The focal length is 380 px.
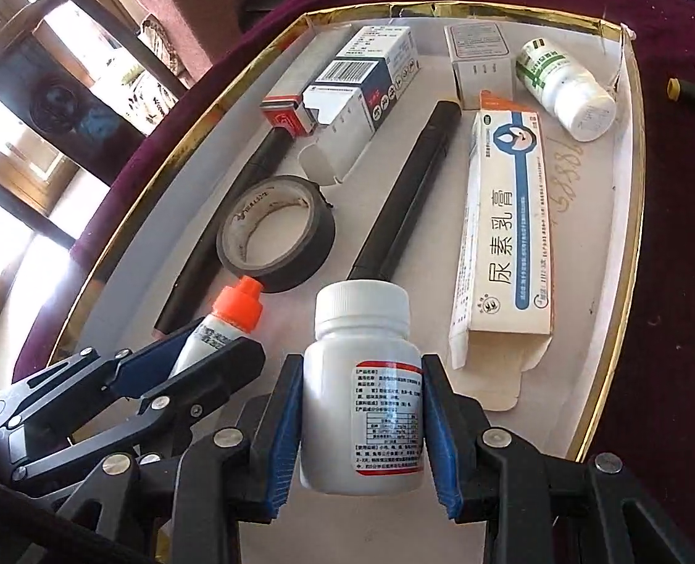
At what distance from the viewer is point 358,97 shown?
0.18 metres

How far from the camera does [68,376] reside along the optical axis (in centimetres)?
13.8

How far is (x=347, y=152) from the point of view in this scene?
0.19 meters

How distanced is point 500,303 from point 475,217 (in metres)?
0.04

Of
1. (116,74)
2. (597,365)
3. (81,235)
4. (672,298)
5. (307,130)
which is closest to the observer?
(597,365)

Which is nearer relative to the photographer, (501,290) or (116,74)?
(501,290)

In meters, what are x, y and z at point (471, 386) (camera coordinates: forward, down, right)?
(0.126, 0.037, 0.043)

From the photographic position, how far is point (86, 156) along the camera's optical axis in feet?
1.69

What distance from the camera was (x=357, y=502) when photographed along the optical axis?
124 millimetres

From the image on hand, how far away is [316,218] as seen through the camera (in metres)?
0.17

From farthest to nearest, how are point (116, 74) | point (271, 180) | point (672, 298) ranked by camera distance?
1. point (116, 74)
2. point (271, 180)
3. point (672, 298)

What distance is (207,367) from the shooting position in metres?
0.13

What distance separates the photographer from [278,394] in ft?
0.31

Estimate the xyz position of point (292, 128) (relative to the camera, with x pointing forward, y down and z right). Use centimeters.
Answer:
(21.6, -9.3, -3.4)

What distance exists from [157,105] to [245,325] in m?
1.71

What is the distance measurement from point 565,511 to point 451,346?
0.08 meters

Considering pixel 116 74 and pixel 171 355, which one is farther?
pixel 116 74

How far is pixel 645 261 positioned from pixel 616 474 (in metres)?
0.10

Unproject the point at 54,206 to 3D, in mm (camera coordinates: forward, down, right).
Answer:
(2184, -548, -2195)

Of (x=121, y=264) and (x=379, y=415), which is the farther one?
(x=121, y=264)

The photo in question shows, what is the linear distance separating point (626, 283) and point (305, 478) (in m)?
0.11

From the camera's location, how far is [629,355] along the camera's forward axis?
0.369 feet

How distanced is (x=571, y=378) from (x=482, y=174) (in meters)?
0.09
